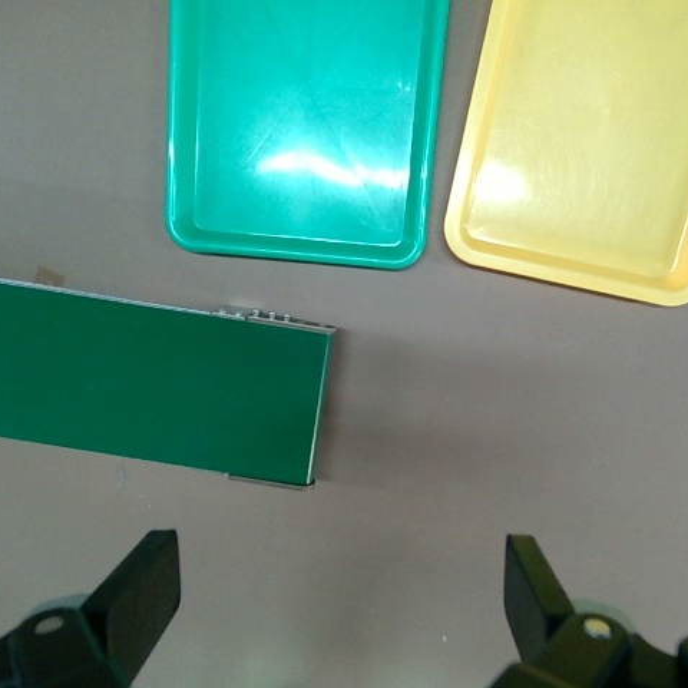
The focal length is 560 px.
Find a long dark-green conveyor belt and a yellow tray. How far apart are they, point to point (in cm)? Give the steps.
Long dark-green conveyor belt: at (123, 379), depth: about 51.7 cm
Yellow tray: at (624, 136), depth: about 53.3 cm
Gap in the image plane: about 53.0 cm
Depth gap = 53.3 - 51.7 = 1.6 cm
Distance = sqrt(gap in the image plane^2 + depth gap^2) = sqrt(53.0^2 + 1.6^2) = 53.0 cm
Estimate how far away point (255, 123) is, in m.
0.54
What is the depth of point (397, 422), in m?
0.59
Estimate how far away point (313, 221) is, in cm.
55.5
